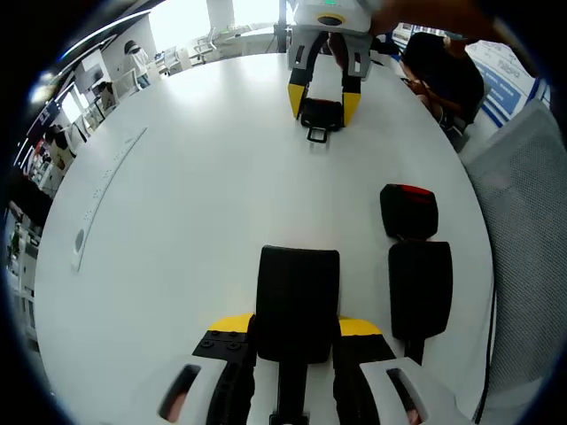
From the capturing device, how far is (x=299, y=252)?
0.386ft

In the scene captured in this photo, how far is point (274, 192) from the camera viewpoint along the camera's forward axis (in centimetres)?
16.7

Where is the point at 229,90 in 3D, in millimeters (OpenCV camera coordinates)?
(-114, -251, 266)

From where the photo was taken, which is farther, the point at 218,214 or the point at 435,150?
the point at 435,150

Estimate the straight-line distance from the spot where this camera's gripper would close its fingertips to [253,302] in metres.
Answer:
0.034

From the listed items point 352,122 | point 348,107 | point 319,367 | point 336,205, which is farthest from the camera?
point 352,122

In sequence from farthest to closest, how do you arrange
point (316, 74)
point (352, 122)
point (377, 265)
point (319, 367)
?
point (316, 74), point (352, 122), point (377, 265), point (319, 367)

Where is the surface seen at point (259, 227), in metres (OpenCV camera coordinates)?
(-0.027, 0.000, 0.153)

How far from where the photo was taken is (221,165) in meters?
0.182

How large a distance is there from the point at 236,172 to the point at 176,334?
160 millimetres

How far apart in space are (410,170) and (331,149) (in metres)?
0.099

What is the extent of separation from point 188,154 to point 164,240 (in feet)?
0.365

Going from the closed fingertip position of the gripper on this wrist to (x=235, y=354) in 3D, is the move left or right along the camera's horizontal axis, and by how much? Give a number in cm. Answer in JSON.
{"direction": "left", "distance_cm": 2.7}

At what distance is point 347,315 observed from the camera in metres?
0.123

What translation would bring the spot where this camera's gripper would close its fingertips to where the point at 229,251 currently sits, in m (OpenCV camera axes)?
(-0.053, -0.039, 0.028)

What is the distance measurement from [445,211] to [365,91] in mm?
264

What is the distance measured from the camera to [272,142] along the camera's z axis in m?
0.195

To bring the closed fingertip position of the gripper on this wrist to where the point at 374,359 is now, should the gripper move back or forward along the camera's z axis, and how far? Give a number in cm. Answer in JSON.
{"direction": "back", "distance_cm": 5.9}

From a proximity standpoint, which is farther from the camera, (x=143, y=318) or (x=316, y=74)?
(x=316, y=74)

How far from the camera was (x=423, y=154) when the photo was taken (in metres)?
0.198

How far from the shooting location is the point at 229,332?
80 millimetres

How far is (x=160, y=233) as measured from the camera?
150mm

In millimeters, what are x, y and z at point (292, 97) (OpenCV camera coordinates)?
(2, -163, 197)

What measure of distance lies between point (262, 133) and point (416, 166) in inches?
7.68

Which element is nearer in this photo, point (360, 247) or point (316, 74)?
point (360, 247)

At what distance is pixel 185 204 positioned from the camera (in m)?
0.163

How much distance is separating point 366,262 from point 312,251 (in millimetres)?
54
